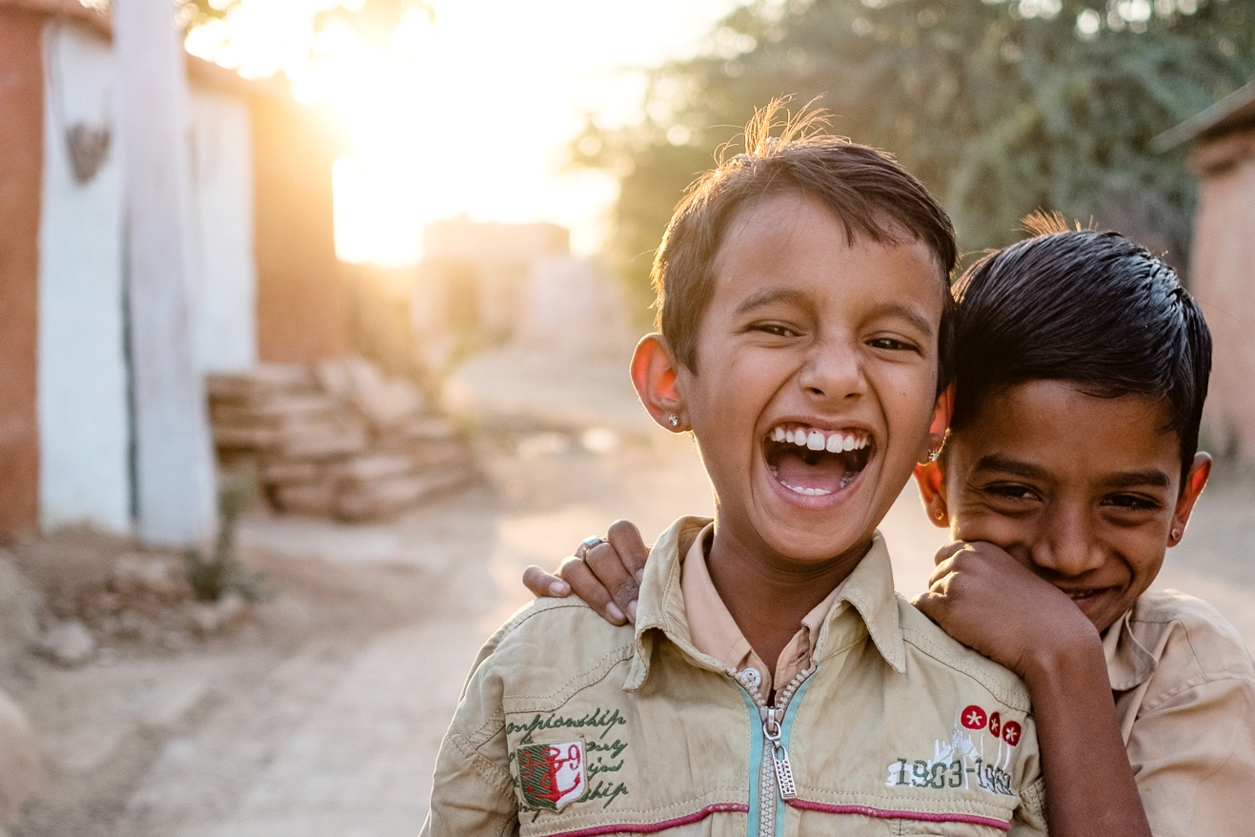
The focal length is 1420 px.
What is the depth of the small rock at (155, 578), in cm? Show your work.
Edges: (109, 578), (191, 589)
Real size ~ 37.9 cm
Size in pixels = sqrt((191 - 109)**2 + (589 - 578)**2) = 83 px
Distance from the camera = focal length * real size / size in pixels = 1420 * 37.9 / 83 = 648.4 cm
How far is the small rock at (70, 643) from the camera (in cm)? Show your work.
Edges: (36, 644), (97, 643)
Real size ~ 24.8 cm
Size in pixels = sqrt((97 - 36)**2 + (644 - 643)**2) = 61 px
Distance from the camera = focal length * real size / size in pixels = 1420 * 24.8 / 61 = 577.3 cm
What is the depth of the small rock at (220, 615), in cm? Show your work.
Edges: (193, 624), (250, 603)
Real size ~ 27.9 cm
Size in pixels = sqrt((250 - 193)**2 + (624 - 603)**2) = 61 px
Distance from the camera = focal length * real size / size in pixels = 1420 * 27.9 / 61 = 649.5 cm
